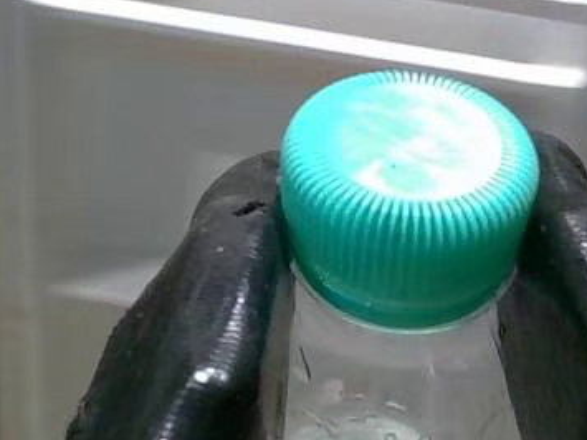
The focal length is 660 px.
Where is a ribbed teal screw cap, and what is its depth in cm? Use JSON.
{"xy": [410, 172], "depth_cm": 7.3}
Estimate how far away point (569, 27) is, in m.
0.386
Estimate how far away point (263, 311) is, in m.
0.062
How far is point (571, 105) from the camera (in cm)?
39.8
